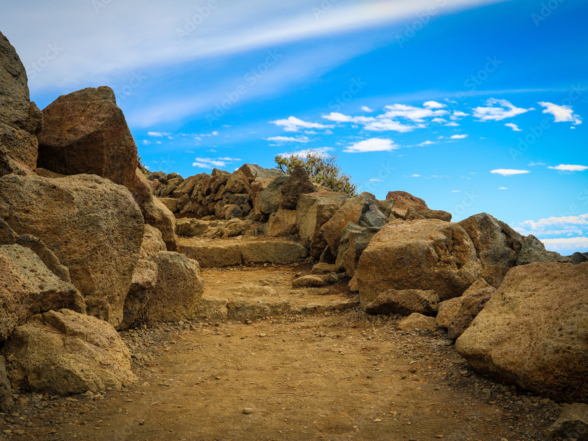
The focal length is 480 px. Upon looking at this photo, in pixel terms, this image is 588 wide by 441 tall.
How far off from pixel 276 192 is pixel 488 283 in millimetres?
8849

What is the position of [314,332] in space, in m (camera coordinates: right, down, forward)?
(0.32, 1.75, 7.49)

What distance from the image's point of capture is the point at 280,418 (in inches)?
175

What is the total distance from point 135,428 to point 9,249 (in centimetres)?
231

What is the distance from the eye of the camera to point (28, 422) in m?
4.08

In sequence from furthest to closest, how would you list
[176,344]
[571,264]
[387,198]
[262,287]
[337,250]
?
1. [387,198]
2. [337,250]
3. [262,287]
4. [176,344]
5. [571,264]

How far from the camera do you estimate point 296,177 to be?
14.2m

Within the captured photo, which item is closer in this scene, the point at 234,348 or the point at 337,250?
the point at 234,348

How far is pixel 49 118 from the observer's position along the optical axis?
7.29 meters

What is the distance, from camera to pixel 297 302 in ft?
28.5

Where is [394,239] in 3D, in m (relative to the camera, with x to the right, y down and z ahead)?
(1.71, 0.32, 8.23)

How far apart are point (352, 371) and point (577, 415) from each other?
7.93ft

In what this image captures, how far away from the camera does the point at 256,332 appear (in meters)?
7.50

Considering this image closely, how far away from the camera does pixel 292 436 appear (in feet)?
13.4

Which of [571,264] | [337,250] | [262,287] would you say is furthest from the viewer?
[337,250]

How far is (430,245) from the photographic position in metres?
7.77

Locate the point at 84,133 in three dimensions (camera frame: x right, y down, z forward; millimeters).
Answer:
(-3109, -1285, 7055)

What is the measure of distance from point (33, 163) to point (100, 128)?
1.15 metres

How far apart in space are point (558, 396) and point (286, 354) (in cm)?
329

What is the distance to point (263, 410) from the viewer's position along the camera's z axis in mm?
4596

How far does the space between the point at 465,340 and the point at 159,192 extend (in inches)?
824

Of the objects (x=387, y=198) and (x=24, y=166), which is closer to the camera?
(x=24, y=166)

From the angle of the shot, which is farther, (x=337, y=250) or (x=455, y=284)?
(x=337, y=250)
